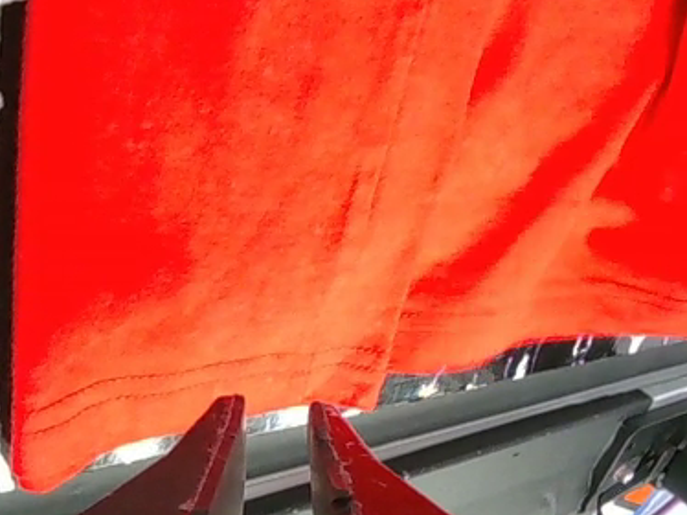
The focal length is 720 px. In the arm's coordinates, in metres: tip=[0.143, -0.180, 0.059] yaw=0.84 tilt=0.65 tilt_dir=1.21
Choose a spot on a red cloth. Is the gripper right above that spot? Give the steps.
Red cloth: at (359, 129)
Going straight down, the gripper lands at: (173, 310)
Gap right in the picture ≈ 0.056 m
Gap up in the picture ≈ 0.035 m
Picture right, in the arm's axes = (cos(yaw), sin(yaw)) = (cos(0.84), sin(0.84)) = (0.667, 0.745)
Picture up, in the arm's axes = (-sin(yaw), cos(yaw)) = (-0.745, 0.667)
Move = gap right × picture right + gap up × picture up = 0.056 × (0.667, 0.745) + 0.035 × (-0.745, 0.667) = (0.011, 0.065) m
New position = tip + move = (0.143, -0.180) + (0.011, 0.065) = (0.154, -0.115) m
Distance to move = √(0.011² + 0.065²) = 0.066 m
Lined up (within 0.02 m)? 0.066 ≥ 0.02, so no
